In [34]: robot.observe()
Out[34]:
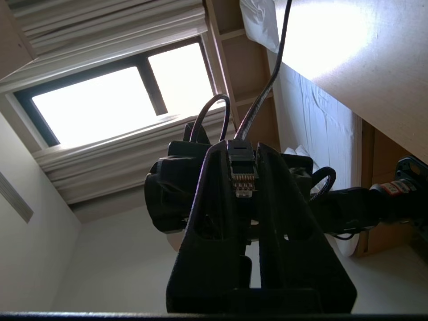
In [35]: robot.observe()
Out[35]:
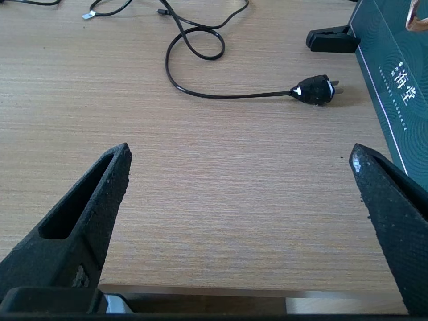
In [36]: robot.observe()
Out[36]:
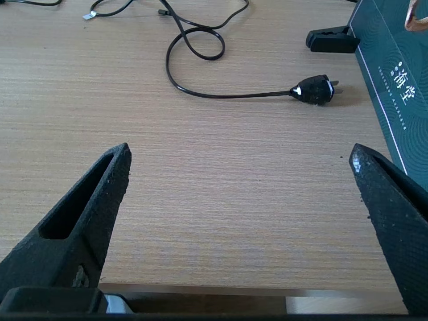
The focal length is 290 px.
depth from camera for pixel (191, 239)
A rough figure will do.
roughly 0.3 metres
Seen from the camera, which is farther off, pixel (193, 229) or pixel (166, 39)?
pixel (166, 39)
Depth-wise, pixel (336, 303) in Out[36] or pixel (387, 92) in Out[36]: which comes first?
pixel (336, 303) in Out[36]
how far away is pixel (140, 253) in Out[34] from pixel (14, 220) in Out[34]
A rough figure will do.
roughly 1.0 metres
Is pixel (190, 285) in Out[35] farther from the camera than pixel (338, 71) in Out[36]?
no
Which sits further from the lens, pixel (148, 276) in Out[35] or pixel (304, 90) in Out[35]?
pixel (304, 90) in Out[35]
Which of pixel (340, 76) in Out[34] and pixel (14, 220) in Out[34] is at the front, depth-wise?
pixel (340, 76) in Out[34]
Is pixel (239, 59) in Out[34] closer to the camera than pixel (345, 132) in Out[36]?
no
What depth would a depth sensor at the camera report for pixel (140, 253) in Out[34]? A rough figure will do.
roughly 2.6 metres
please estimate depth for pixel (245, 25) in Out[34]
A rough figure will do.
roughly 2.2 metres
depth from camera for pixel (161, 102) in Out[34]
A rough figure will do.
roughly 2.8 metres
